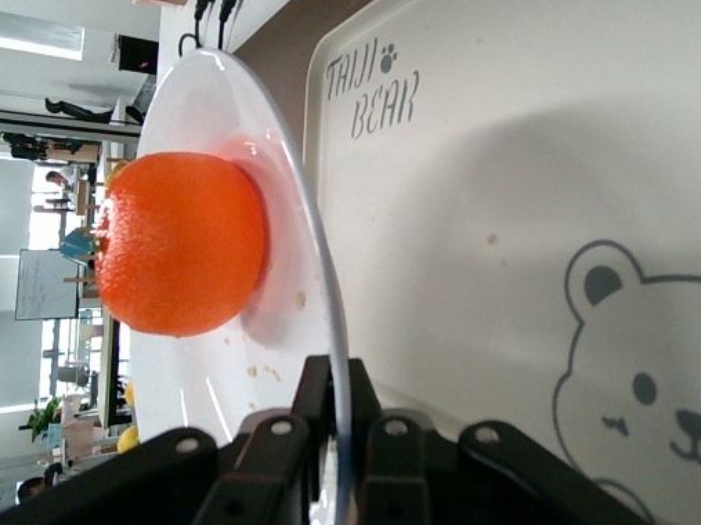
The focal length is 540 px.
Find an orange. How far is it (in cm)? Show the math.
Position in the image: (183, 228)
Opposite edges: (168, 333), (194, 153)
Size in pixels = √((194 − 168)² + (333 − 153)²) = 182 px
True size ≈ 6.9 cm
Depth = focal length × true size / size in pixels = 540 × 6.9 / 182 = 20.5 cm
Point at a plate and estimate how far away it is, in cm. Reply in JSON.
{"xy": [203, 380], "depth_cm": 26.2}
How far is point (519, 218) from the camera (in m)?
0.236
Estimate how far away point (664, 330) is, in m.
0.174
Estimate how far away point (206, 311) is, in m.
0.201
